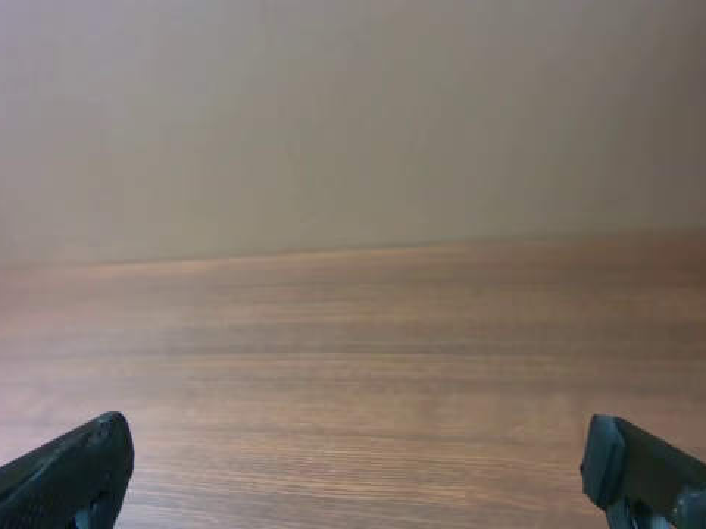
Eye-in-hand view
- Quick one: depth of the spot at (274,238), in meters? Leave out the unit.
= 0.675
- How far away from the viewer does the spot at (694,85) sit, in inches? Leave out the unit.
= 19.4
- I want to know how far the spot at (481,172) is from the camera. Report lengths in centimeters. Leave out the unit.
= 57.8
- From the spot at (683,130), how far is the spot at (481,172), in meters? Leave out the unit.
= 0.221
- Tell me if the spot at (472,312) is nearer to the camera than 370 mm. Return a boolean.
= false
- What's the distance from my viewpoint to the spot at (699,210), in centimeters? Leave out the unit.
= 54.6
